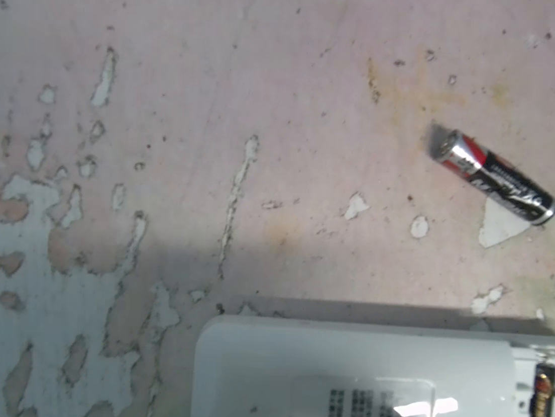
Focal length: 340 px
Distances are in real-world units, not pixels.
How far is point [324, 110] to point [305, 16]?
Measured in 3D, the distance from point [324, 110] to point [305, 16] is 28 mm.
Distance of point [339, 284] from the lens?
From the viewpoint of this photo, point [339, 284] is 108 mm away.
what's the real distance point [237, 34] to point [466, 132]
Straight-line distance, point [237, 34] to point [466, 132]: 82 mm.
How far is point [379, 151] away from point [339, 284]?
The distance separating point [379, 151] and point [339, 284] is roughly 44 mm.
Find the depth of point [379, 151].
Looking through the camera, point [379, 151] is about 115 mm away.
